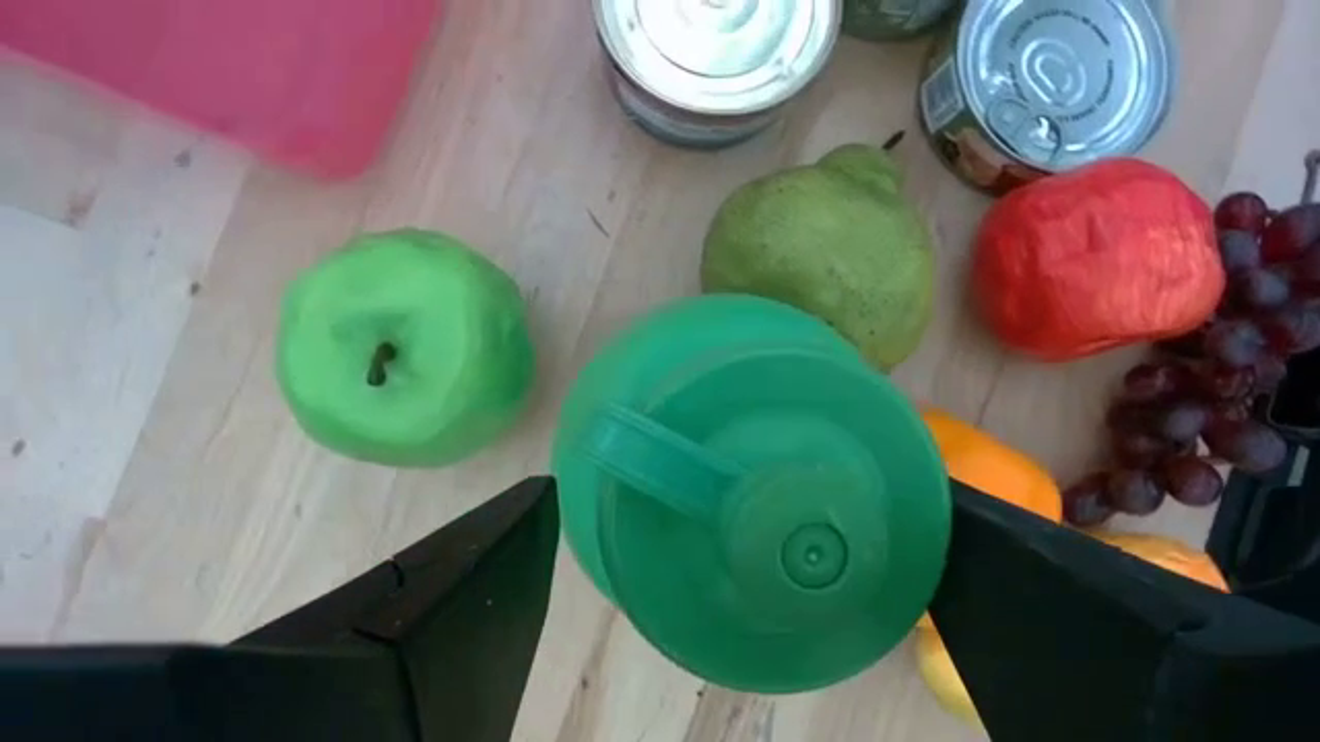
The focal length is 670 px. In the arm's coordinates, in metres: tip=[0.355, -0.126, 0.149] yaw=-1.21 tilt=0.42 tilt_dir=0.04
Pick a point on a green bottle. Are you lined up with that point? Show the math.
Green bottle: at (753, 485)
Going straight down, the gripper lands at: (727, 495)
Offset right in the picture ≈ -0.004 m
Offset up in the picture ≈ 0.005 m
Picture right, in the arm's axes = (cos(yaw), sin(yaw)) = (cos(-1.21), sin(-1.21)) = (0.353, -0.936)
Picture up, in the arm's axes = (-sin(yaw), cos(yaw)) = (0.936, 0.353)
Move = offset right · picture right + offset up · picture up = -0.004 · (0.353, -0.936) + 0.005 · (0.936, 0.353) = (0.003, 0.006) m
Target = tip + move = (0.355, -0.126) + (0.003, 0.006) = (0.358, -0.120) m
Length of the move = √(0.003² + 0.006²) = 0.007 m
Lined up (within 0.02 m)? 0.007 < 0.02, so yes
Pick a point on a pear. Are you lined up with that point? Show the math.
Pear: at (819, 235)
Going straight down, the gripper lands at: (727, 495)
Offset right in the picture ≈ 0.047 m
Offset up in the picture ≈ 0.066 m
Picture right, in the arm's axes = (cos(yaw), sin(yaw)) = (cos(-1.21), sin(-1.21)) = (0.353, -0.936)
Picture up, in the arm's axes = (-sin(yaw), cos(yaw)) = (0.936, 0.353)
Move = offset right · picture right + offset up · picture up = 0.047 · (0.353, -0.936) + 0.066 · (0.936, 0.353) = (0.078, -0.021) m
Target = tip + move = (0.355, -0.126) + (0.078, -0.021) = (0.433, -0.147) m
Length of the move = √(0.078² + (-0.021)²) = 0.081 m
Lined up (within 0.02 m)? 0.081 ≥ 0.02, so no
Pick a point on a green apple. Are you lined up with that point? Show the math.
Green apple: at (403, 372)
Going straight down, the gripper lands at: (727, 495)
Offset right in the picture ≈ -0.073 m
Offset up in the picture ≈ 0.024 m
Picture right, in the arm's axes = (cos(yaw), sin(yaw)) = (cos(-1.21), sin(-1.21)) = (0.353, -0.936)
Picture up, in the arm's axes = (-sin(yaw), cos(yaw)) = (0.936, 0.353)
Move = offset right · picture right + offset up · picture up = -0.073 · (0.353, -0.936) + 0.024 · (0.936, 0.353) = (-0.003, 0.077) m
Target = tip + move = (0.355, -0.126) + (-0.003, 0.077) = (0.352, -0.049) m
Length of the move = √((-0.003)² + 0.077²) = 0.077 m
Lined up (within 0.02 m)? 0.077 ≥ 0.02, so no
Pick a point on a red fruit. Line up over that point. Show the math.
Red fruit: at (1092, 260)
Going straight down, the gripper lands at: (727, 495)
Offset right in the picture ≈ 0.136 m
Offset up in the picture ≈ 0.061 m
Picture right, in the arm's axes = (cos(yaw), sin(yaw)) = (cos(-1.21), sin(-1.21)) = (0.353, -0.936)
Picture up, in the arm's axes = (-sin(yaw), cos(yaw)) = (0.936, 0.353)
Move = offset right · picture right + offset up · picture up = 0.136 · (0.353, -0.936) + 0.061 · (0.936, 0.353) = (0.105, -0.106) m
Target = tip + move = (0.355, -0.126) + (0.105, -0.106) = (0.460, -0.232) m
Length of the move = √(0.105² + (-0.106)²) = 0.149 m
Lined up before moving (within 0.02 m)? 0.149 ≥ 0.02, so no
